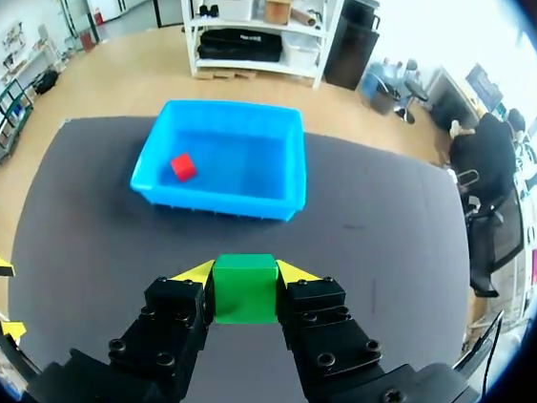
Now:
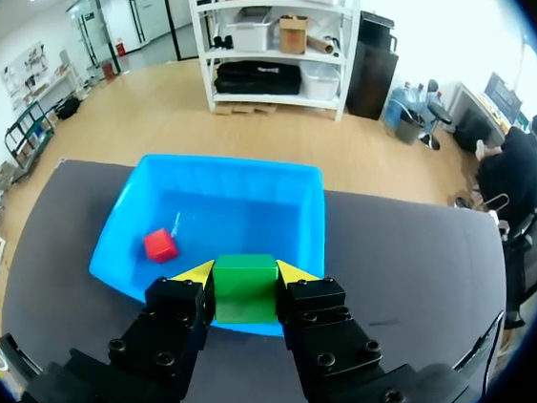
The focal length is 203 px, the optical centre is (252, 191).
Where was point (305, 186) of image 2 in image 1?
[289, 125]
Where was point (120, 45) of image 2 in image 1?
[98, 14]
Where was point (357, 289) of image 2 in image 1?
[329, 200]
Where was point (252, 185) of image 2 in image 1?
[250, 123]
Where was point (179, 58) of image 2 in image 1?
[160, 25]
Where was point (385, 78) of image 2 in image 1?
[365, 53]
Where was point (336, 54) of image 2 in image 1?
[318, 27]
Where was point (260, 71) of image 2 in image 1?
[243, 38]
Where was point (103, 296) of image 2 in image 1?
[125, 222]
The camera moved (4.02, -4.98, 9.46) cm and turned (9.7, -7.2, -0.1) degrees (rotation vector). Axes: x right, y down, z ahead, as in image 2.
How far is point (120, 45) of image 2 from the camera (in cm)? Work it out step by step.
In image 1: (98, 14)
Lens distortion: too large to triangulate
Depth ≈ 237.6 cm
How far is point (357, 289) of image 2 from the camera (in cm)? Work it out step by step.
In image 1: (329, 200)
Lens distortion: too large to triangulate
Depth ≈ 19.6 cm
